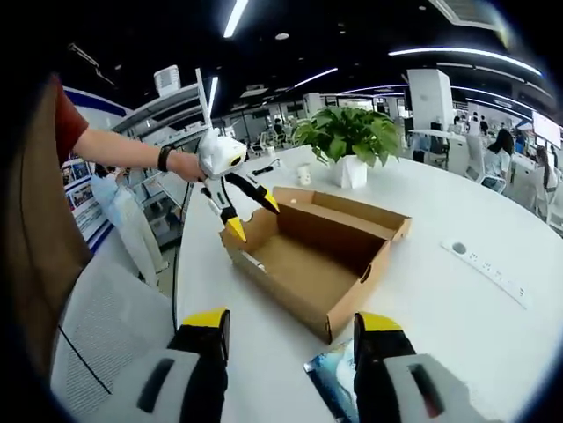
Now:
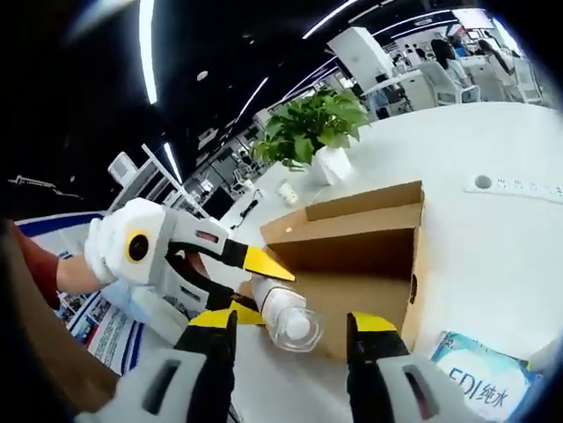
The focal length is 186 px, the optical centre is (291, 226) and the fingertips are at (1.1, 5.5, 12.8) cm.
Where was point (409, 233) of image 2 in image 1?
[380, 241]
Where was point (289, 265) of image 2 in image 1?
[278, 223]
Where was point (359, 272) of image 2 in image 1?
[325, 252]
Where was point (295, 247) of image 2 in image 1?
[291, 212]
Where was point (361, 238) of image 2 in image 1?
[346, 228]
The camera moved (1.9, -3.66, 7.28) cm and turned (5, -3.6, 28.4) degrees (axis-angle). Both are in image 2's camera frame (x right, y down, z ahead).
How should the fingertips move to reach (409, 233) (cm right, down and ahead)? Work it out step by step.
In image 1: (380, 241)
Lens distortion: too large to triangulate
Depth ≈ 18.1 cm
Right of the camera ≈ 13.5 cm
Down from the camera ≈ 0.8 cm
Offset = (right, down, depth) - fingertips = (13.5, 0.8, 18.1) - (1.1, 5.5, 12.8) = (12.4, -4.7, 5.3) cm
Would the fingertips close on that exact spot? no
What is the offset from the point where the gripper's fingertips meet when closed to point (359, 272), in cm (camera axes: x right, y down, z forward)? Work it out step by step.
In image 1: (325, 252)
Lens distortion: too large to triangulate
Depth ≈ 28.4 cm
Right of the camera ≈ 11.2 cm
Down from the camera ≈ 7.6 cm
Offset = (right, down, depth) - fingertips = (11.2, 7.6, 28.4) - (1.1, 5.5, 12.8) = (10.1, 2.1, 15.6) cm
Would the fingertips close on that exact spot? no
